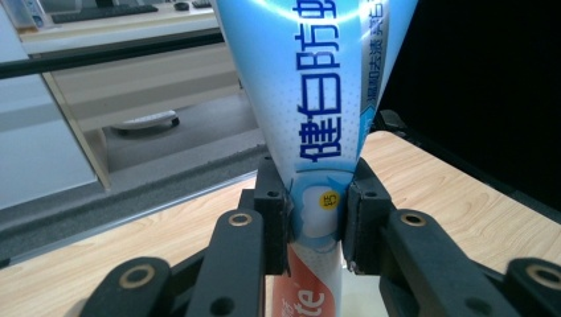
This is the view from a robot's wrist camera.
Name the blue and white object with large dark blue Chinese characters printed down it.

It is a squeeze tube, apparently of toothpaste.

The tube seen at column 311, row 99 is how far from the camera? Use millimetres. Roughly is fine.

76 mm.

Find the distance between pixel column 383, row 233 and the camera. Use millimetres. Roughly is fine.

77 mm.

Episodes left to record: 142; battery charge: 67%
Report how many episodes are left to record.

142 episodes

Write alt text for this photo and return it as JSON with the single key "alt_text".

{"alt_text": "A black two-jaw gripper around a blue, white and red tube with Chinese lettering, above a light wood-patterned surface."}

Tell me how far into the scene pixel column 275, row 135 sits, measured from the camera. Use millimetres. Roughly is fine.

81 mm.

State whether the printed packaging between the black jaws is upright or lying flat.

It is upright between the jaws.

